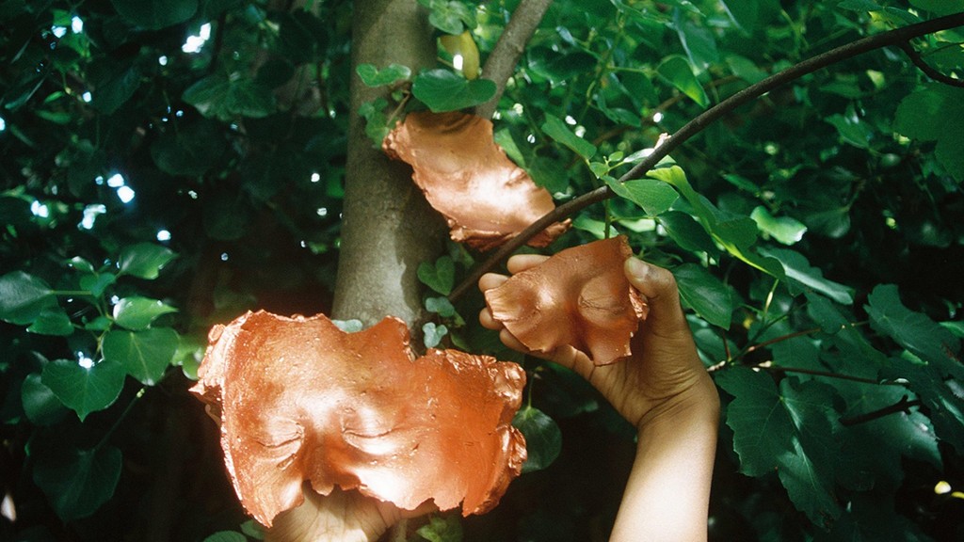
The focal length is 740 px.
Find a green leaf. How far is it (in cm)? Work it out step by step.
Position in the image: (786, 437)
Opposite edges: (741, 368), (836, 516)
Span in the image = √((836 − 741)² + (516 − 368)²) = 176 px
Actual span ≈ 12.3 cm
Depth = focal length × actual span / span in the image = 740 × 12.3 / 176 = 51.7 cm
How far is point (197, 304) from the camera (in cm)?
69.1
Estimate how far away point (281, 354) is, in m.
0.474
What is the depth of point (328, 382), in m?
0.482
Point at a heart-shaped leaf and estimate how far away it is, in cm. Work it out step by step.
Position in the image: (84, 384)
Opposite edges: (40, 379), (121, 388)
Span in the image = √((121 − 40)² + (388 − 379)²) = 81 px
Actual span ≈ 5.8 cm
Depth = focal length × actual span / span in the image = 740 × 5.8 / 81 = 53.0 cm
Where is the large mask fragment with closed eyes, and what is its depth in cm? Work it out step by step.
Position in the image: (359, 416)
Opposite edges: (191, 390), (523, 441)
Span in the image = √((523 − 191)² + (441 − 390)²) = 336 px
Actual span ≈ 21.3 cm
Depth = focal length × actual span / span in the image = 740 × 21.3 / 336 = 46.9 cm
